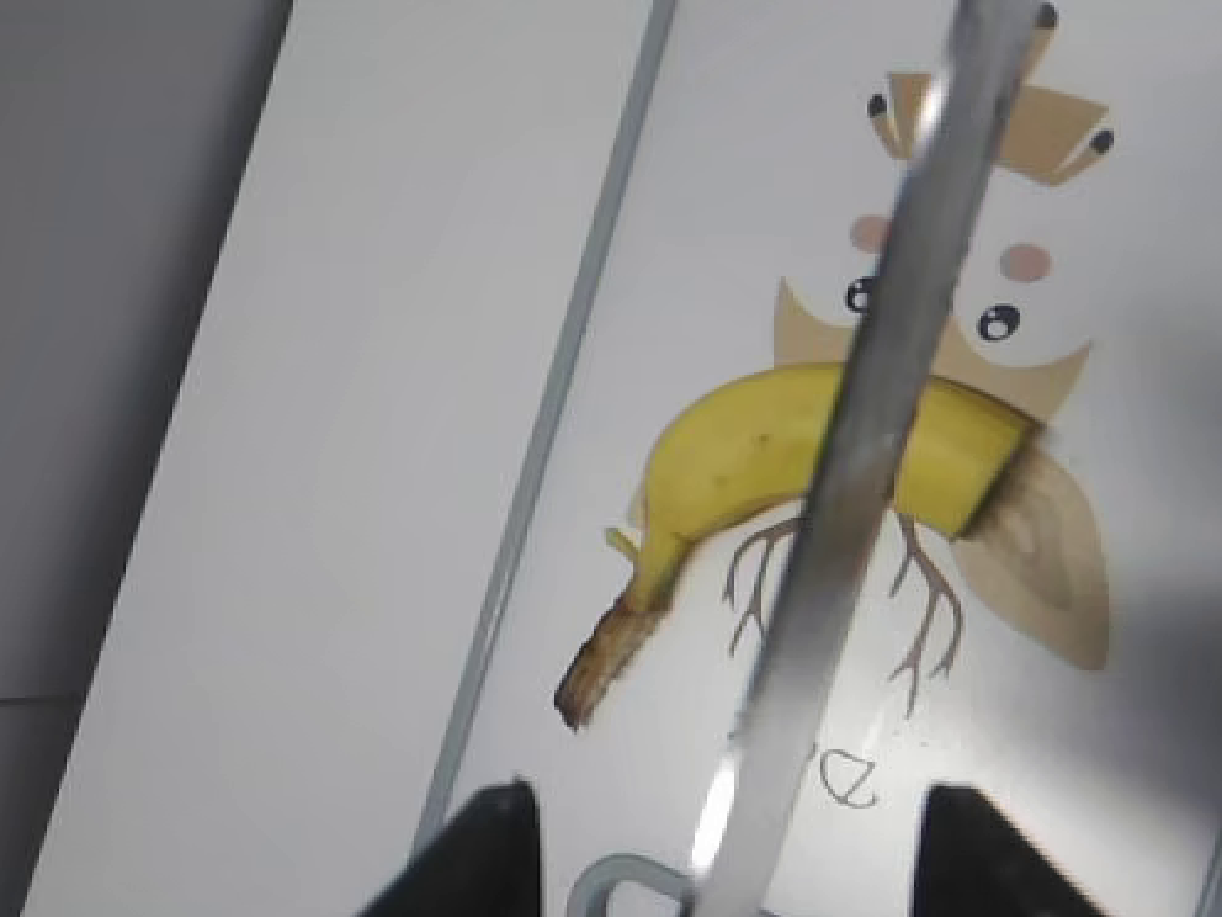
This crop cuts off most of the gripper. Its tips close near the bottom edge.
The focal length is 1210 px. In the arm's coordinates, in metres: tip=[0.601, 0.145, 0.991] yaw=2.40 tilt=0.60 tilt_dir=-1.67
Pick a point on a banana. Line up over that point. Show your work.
Banana: at (735, 454)
Where the gripper would land: (1023, 762)
Offset right in the image ≈ -0.071 m
Offset up in the image ≈ 0.082 m
Image right, in the arm's axes = (cos(yaw), sin(yaw)) = (cos(2.40), sin(2.40)) = (-0.737, 0.675)
Image up, in the arm's axes = (-sin(yaw), cos(yaw)) = (-0.675, -0.737)
Move = offset right * image right + offset up * image up = -0.071 * (-0.737, 0.675) + 0.082 * (-0.675, -0.737) = (-0.003, -0.108) m
Target = tip + move = (0.601, 0.145) + (-0.003, -0.108) = (0.598, 0.037) m
Length of the move = sqrt((-0.003)^2 + (-0.108)^2) = 0.108 m
Lined up before the move (within 0.02 m)? 0.108 >= 0.02, so no
